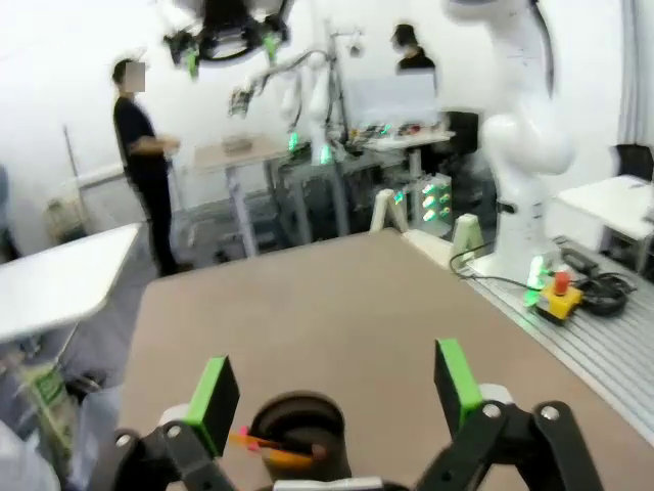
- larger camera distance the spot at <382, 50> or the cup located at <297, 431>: the spot at <382, 50>
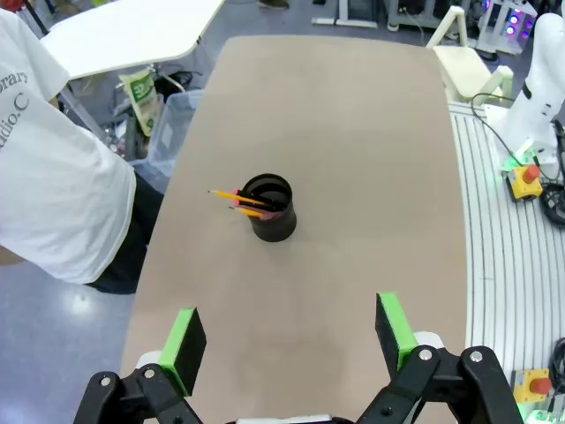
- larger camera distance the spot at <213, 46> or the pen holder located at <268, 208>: the spot at <213, 46>
